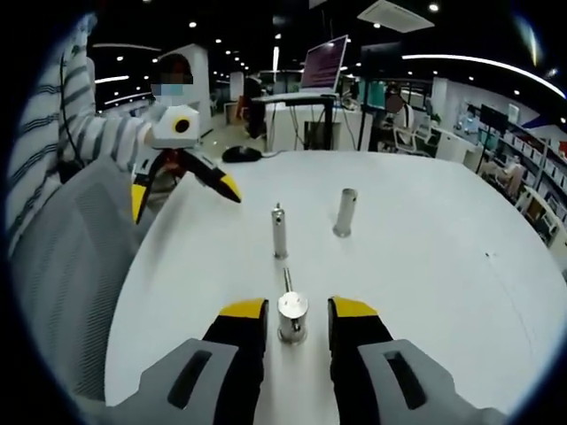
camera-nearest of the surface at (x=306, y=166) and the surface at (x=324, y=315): The surface at (x=324, y=315).
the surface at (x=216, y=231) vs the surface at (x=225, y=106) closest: The surface at (x=216, y=231).
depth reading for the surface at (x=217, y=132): 386.9cm.
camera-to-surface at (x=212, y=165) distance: 27.3cm.
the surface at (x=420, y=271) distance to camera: 19.7cm.
